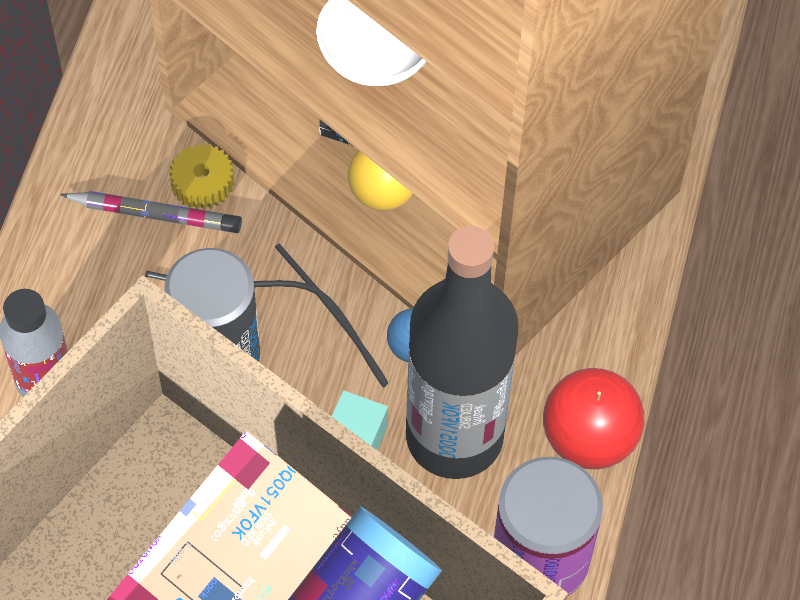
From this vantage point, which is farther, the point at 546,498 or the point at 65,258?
the point at 65,258

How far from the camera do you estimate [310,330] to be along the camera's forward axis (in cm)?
179.0

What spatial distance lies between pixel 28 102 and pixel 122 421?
89.7 centimetres

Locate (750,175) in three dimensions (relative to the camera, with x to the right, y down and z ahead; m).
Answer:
(0.443, -0.157, 2.864)

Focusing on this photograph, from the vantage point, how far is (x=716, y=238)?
2.821 metres

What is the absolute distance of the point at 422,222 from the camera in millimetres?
1826

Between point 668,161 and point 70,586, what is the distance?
0.562 m

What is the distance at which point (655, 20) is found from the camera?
1516 millimetres

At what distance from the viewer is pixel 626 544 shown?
2.632m

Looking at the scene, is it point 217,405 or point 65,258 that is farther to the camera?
point 65,258

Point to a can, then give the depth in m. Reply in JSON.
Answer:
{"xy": [551, 518], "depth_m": 1.602}

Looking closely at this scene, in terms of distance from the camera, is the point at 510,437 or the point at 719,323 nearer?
the point at 510,437

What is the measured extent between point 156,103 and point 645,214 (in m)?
0.416

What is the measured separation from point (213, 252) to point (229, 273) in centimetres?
2.2

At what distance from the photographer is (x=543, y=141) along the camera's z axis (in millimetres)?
1496

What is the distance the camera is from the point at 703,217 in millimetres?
2835

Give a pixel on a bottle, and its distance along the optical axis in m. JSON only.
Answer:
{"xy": [30, 338], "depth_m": 1.673}

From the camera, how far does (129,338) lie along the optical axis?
64.53 inches

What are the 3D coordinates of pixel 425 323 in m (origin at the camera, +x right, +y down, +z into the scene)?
(0.018, 0.016, 1.563)
